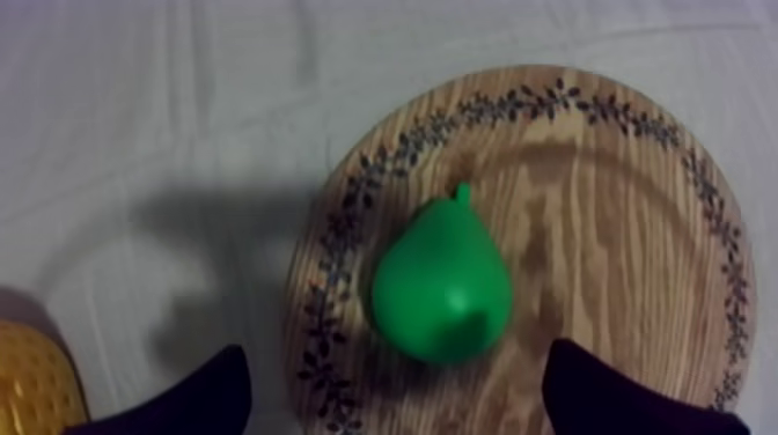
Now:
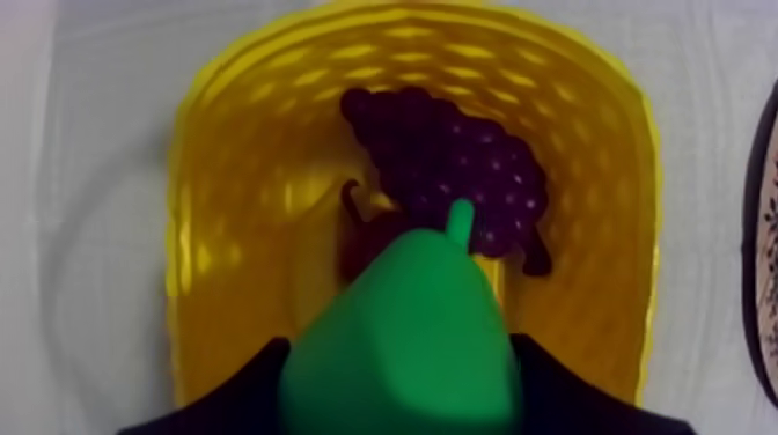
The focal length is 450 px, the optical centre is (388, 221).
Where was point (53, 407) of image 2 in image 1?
out of view
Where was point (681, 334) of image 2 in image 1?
out of view
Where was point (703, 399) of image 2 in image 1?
out of view
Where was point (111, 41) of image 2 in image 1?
out of view
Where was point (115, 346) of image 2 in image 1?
out of view
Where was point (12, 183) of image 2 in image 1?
out of view
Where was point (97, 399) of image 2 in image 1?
out of view
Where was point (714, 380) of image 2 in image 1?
out of view
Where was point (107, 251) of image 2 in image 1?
out of view
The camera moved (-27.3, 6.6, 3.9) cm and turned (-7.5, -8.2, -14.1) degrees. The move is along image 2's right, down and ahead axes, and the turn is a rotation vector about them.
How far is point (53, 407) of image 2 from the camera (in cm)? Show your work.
Match in image 1: out of view, so can't triangulate
Depth by eye ≈ 31.4 cm
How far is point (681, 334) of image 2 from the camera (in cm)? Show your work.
Match in image 1: out of view, so can't triangulate
Depth by eye ≈ 25.1 cm
